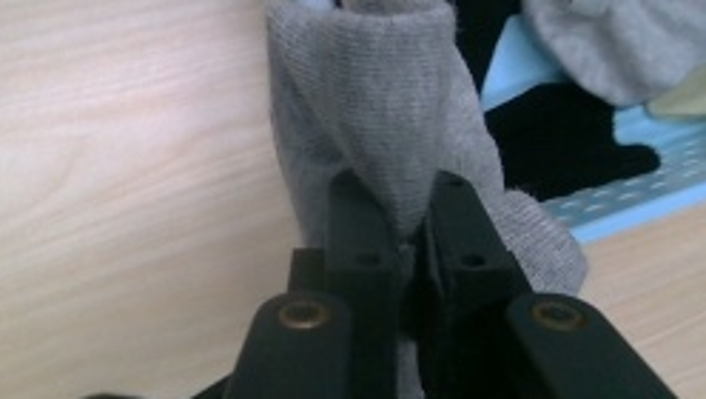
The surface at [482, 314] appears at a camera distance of 80 millimeters.
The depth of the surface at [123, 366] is 257 millimeters.
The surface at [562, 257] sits 148 millimeters from the camera.
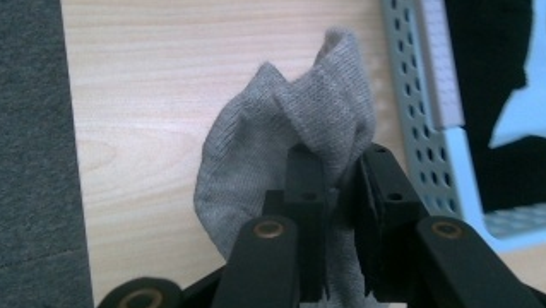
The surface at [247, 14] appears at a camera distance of 253 millimeters.
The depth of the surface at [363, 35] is 262 millimeters.
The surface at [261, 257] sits 62 millimeters from the camera.
